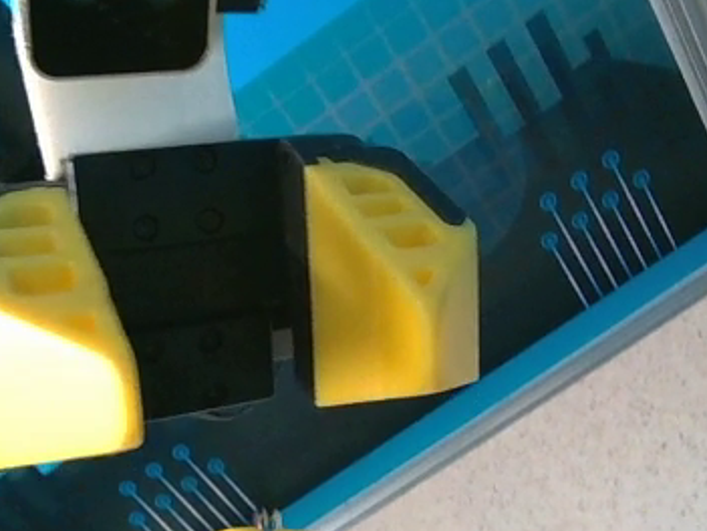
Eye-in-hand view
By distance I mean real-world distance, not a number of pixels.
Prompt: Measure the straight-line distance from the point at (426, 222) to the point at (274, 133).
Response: The Euclidean distance from the point at (426, 222) to the point at (274, 133) measures 0.588 m.

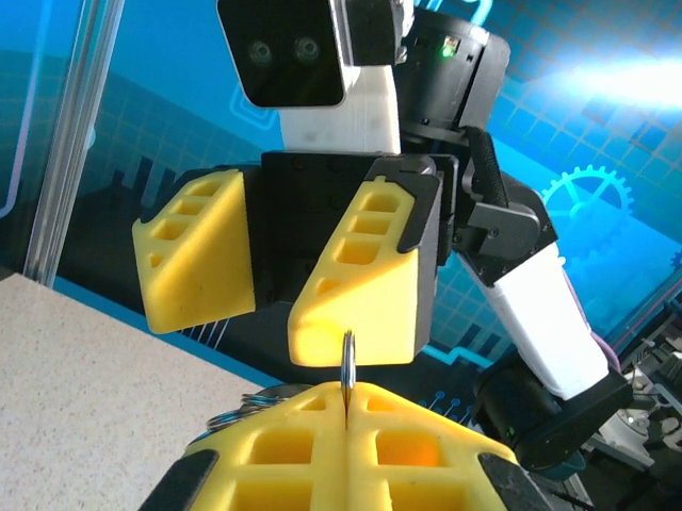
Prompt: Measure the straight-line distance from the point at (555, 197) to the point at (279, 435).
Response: The Euclidean distance from the point at (555, 197) to the point at (279, 435) measures 0.705 m.

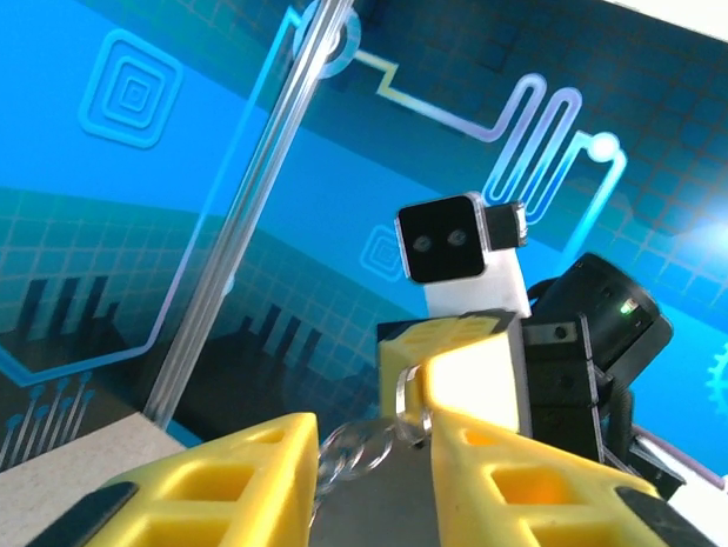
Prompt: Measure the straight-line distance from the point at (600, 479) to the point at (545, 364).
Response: The Euclidean distance from the point at (600, 479) to the point at (545, 364) measures 0.151 m.

